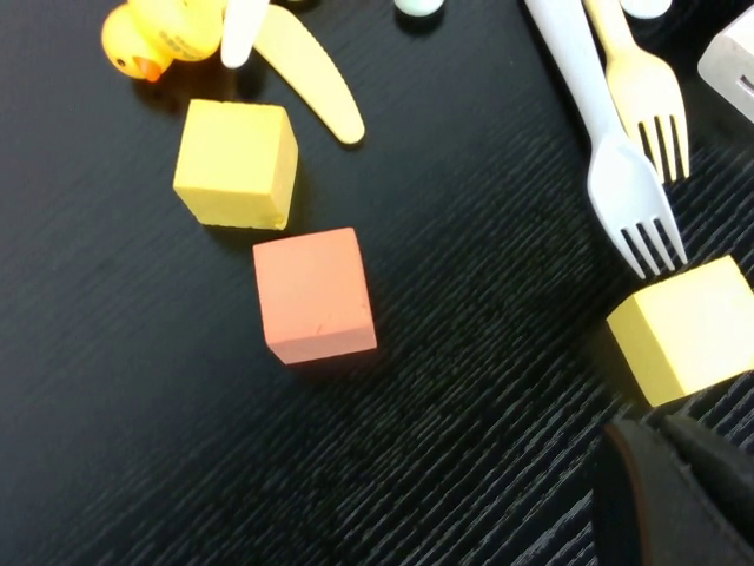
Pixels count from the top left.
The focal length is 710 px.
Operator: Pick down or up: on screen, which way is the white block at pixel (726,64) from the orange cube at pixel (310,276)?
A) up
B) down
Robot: A) up
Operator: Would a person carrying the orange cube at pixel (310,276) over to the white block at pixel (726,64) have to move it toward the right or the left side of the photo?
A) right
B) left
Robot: A) right
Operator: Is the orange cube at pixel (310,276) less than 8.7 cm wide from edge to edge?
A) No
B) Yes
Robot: B) Yes
